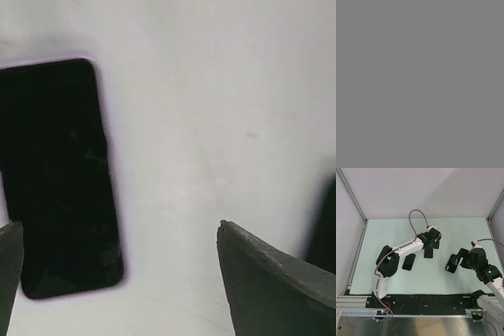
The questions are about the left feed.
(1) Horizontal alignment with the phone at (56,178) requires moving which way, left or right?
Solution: Left.
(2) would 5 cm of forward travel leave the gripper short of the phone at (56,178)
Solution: Yes.
